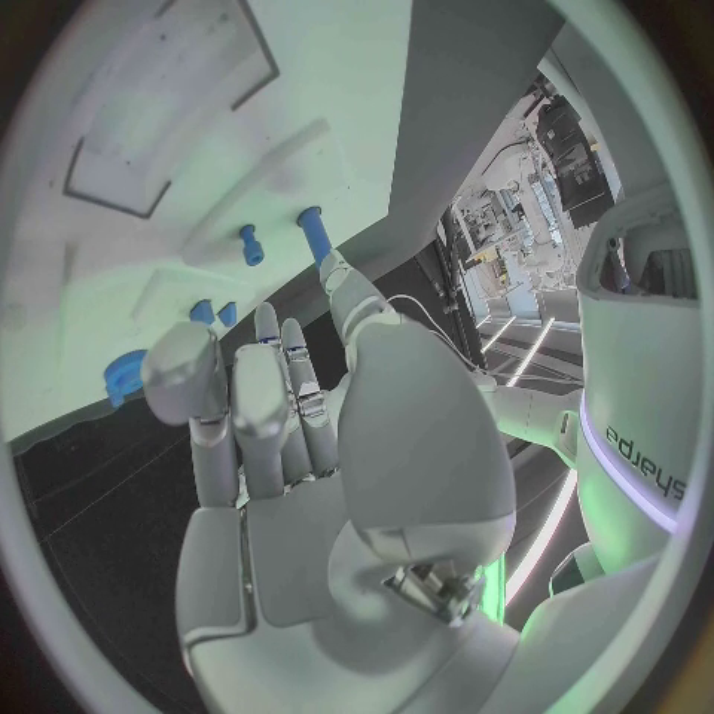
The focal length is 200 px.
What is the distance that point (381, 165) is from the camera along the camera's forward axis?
0.137m

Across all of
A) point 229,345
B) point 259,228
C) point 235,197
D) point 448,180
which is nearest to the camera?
point 235,197

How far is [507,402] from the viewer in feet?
1.176

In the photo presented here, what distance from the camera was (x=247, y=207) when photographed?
100 mm

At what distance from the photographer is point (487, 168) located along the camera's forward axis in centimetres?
176.1

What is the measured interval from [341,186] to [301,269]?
0.121m

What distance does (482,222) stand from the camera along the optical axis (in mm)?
2521

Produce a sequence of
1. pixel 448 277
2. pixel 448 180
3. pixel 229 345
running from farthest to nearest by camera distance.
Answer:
pixel 448 277 > pixel 229 345 > pixel 448 180

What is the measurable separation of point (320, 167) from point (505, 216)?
383.3 centimetres

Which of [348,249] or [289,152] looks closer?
[289,152]

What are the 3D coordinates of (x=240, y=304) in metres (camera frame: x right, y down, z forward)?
(-0.129, -0.049, 0.213)

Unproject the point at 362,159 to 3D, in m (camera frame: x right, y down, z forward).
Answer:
(0.009, -0.115, 0.121)

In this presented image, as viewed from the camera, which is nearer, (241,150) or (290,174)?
(241,150)

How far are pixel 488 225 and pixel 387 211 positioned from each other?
3.560 m

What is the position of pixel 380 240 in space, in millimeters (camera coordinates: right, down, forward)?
(51, -154, 311)

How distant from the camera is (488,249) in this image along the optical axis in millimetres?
2548

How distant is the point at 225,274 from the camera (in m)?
0.145

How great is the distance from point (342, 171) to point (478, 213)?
11.752ft

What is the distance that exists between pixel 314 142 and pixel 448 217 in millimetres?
606

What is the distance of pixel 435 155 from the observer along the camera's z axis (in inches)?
6.08

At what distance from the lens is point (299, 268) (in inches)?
9.27

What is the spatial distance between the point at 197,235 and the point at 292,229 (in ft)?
0.259

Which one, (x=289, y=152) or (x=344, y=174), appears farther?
(x=344, y=174)
